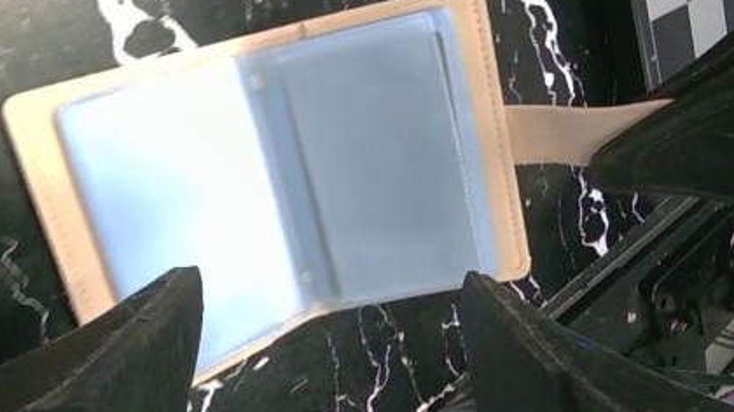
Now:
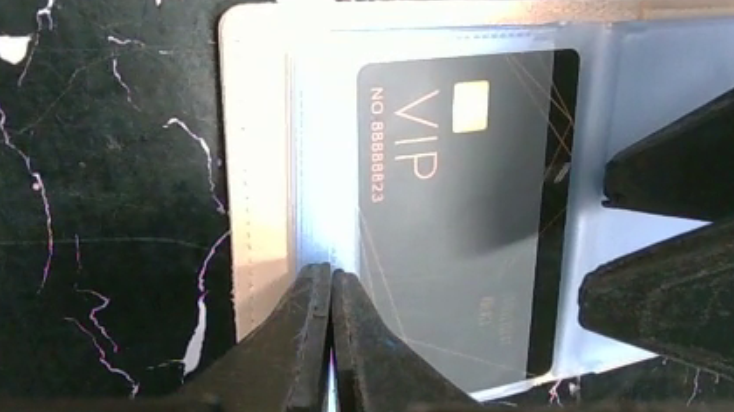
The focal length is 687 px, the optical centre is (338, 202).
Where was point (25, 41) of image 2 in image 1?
out of view
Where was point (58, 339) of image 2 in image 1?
out of view
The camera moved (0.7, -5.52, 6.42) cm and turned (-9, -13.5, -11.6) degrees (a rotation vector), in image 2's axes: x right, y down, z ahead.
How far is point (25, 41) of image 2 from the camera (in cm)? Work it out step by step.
In image 1: out of view, so can't triangulate
Estimated depth ≈ 12.5 cm
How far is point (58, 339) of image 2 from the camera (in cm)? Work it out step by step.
In image 1: out of view, so can't triangulate
Estimated depth ≈ 14.5 cm
